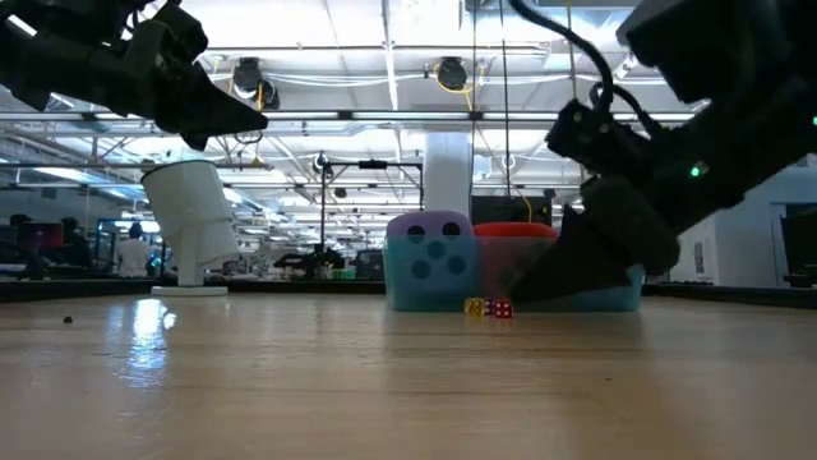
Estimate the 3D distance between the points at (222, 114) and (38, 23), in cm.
18.1
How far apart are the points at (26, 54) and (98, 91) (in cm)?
6.3
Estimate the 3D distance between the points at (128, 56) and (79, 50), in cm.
10.0
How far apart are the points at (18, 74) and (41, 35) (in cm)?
4.1
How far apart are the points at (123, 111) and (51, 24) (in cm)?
9.2
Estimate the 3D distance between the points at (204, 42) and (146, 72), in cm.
14.1
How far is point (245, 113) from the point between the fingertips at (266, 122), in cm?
2.1
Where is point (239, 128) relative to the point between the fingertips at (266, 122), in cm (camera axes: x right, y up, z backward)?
-2.6, -0.7, 0.3
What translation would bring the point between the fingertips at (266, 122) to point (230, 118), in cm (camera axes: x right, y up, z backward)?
-2.8, -0.1, 2.0
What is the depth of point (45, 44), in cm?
36.8
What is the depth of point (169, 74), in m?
0.36
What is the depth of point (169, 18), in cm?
39.3
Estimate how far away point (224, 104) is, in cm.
40.6
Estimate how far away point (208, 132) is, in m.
0.42
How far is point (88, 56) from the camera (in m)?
0.37
